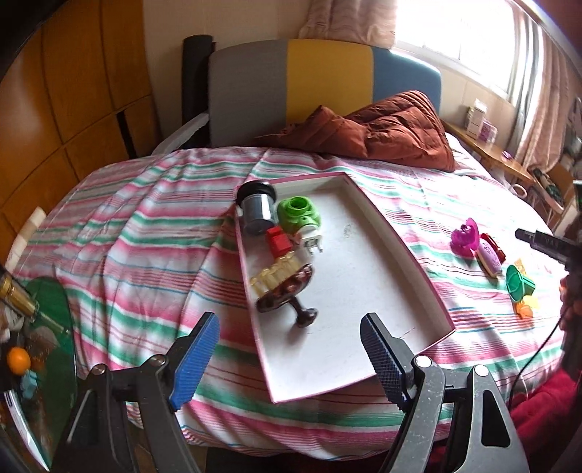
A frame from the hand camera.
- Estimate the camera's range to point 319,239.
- 26.3 cm
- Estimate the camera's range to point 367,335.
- 10.0 cm
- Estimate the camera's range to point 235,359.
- 19.2 cm
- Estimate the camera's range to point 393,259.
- 26.6 cm
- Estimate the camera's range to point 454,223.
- 33.5 cm
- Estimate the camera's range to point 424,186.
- 40.9 cm
